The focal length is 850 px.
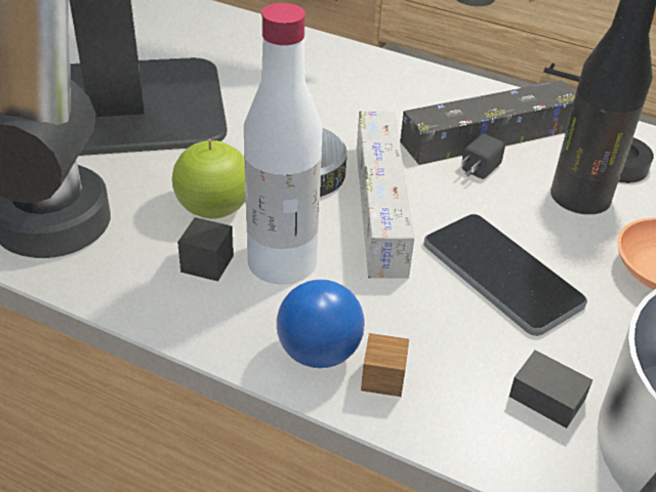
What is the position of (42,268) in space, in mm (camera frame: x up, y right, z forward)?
(-18, -240, 718)

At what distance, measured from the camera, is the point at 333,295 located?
613 millimetres

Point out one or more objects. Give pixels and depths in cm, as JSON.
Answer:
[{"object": "box", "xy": [383, 197], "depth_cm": 73.4}, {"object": "block", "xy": [384, 365], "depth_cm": 61.1}]

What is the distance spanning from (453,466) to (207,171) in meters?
0.324

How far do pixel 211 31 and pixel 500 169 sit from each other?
417 millimetres

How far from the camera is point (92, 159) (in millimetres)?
837

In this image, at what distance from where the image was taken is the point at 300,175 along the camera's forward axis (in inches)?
25.35

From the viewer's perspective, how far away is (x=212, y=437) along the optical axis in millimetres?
1572

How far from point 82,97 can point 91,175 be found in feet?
0.256

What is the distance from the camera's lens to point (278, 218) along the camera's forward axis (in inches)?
26.25

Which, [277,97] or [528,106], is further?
[528,106]

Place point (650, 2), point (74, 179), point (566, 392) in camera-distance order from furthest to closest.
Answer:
1. point (74, 179)
2. point (650, 2)
3. point (566, 392)

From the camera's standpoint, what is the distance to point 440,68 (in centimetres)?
100.2

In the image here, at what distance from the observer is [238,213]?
78.3 cm

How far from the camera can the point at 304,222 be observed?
0.678m

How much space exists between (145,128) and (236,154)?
0.518 ft

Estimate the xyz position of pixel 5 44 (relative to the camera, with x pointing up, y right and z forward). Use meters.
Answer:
(0.144, -0.231, 0.613)
